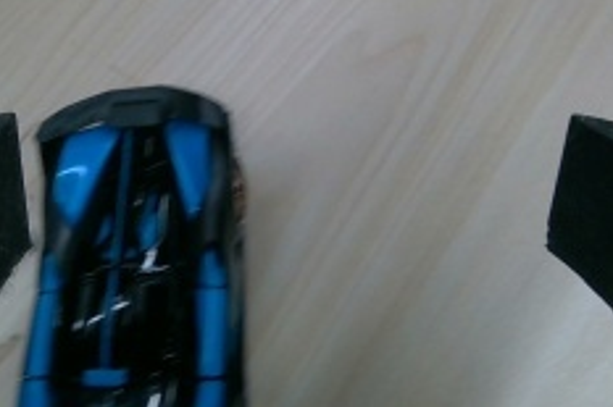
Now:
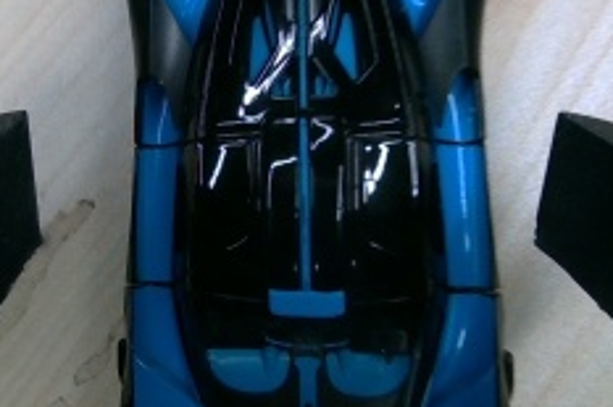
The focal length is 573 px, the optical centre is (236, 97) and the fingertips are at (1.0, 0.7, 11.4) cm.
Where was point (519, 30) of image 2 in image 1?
[288, 219]
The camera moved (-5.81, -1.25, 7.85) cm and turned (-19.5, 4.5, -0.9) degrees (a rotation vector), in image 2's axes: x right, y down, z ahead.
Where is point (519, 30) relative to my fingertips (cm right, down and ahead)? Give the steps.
Match in image 1: (288, 219)
Lens distortion: small
Without the rotation = (288, 219) rotated by (19.5, -4.5, 0.9) degrees = (242, 22)
Disparity in x = 242 - 519 = -277 px
Pixels from centre = 242 - 236 = 6 px
Depth = (focal length * move right - pixels from centre * move ahead) / disparity = (573 * (-5.81) - 6 * 7.85) / (-277) = (-3329.13 - 47.1) / (-277) = -3376.23 / (-277) = 12.2 cm
Right of the camera = (x - centre x) * depth / focal length = (519 - 236) * 12.2 / 573 = 6.0 cm
Down from the camera = (y - centre y) * depth / focal length = (30 - 97) * 12.2 / 573 = -1.4 cm
From the fingertips = (right, down, depth) - fingertips = (6.0, -1.4, 12.2) - (1.0, 0.7, 11.4) = (5.0, -2.1, 0.8) cm
Would closing now pinch that exact spot? no
